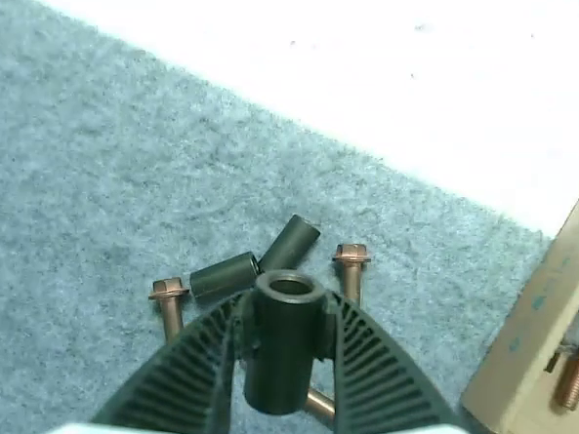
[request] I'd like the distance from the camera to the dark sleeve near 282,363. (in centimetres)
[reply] 11.9
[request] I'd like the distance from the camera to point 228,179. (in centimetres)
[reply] 24.8
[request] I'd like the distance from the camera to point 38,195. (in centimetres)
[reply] 25.6
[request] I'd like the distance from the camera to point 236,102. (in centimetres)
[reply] 25.5
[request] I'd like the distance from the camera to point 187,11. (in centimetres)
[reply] 26.6
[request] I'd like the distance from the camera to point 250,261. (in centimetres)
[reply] 22.5
